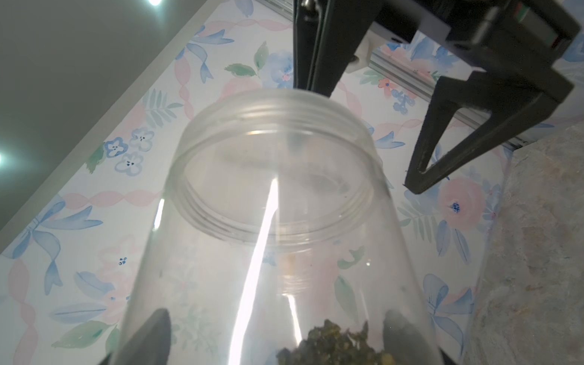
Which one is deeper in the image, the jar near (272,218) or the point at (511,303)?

The point at (511,303) is the more distant one.

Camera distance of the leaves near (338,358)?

I'd estimate 0.056 metres.

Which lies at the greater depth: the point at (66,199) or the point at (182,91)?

I'd go with the point at (182,91).

